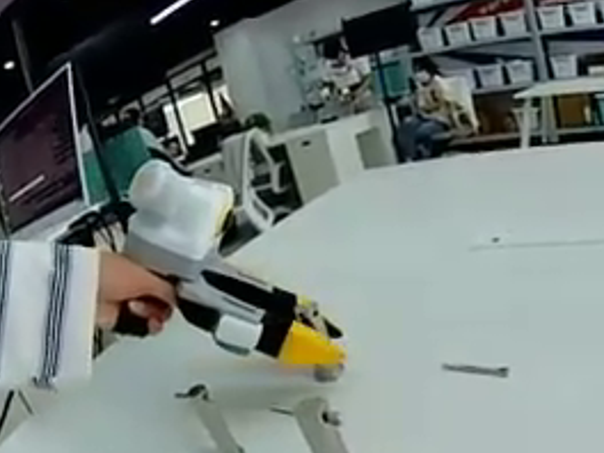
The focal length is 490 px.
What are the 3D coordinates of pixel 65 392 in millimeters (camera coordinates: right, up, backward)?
(-309, -189, -536)

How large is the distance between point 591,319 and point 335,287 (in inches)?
11.94

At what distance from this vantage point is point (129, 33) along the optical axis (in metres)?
1.827

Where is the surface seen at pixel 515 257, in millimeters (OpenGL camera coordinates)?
(231, -29, -489)

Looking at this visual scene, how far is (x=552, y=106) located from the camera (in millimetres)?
4435

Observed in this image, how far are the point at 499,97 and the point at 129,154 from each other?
4.214 meters

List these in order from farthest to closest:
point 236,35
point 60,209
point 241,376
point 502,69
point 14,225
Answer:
point 236,35 > point 502,69 > point 14,225 > point 60,209 > point 241,376

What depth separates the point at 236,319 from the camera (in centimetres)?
33.9

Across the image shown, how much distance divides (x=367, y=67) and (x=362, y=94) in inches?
11.06

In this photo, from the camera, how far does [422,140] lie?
4.172m

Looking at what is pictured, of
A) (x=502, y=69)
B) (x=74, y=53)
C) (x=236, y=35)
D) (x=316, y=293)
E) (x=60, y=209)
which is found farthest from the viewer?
(x=236, y=35)

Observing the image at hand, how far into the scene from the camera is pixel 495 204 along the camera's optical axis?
68.3cm

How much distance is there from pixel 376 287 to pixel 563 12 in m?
5.048

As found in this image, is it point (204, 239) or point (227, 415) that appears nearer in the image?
point (204, 239)

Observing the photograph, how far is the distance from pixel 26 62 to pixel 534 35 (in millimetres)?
4986

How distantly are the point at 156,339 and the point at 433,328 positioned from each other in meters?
0.365

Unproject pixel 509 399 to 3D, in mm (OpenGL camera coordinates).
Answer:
(134, -112, -281)

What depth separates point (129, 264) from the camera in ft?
1.091

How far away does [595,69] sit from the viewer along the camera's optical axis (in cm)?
419.2

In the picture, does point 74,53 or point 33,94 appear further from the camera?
point 74,53

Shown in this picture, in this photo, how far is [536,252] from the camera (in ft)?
1.579

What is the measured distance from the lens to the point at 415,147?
417.4 cm

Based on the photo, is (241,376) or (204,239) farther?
(241,376)
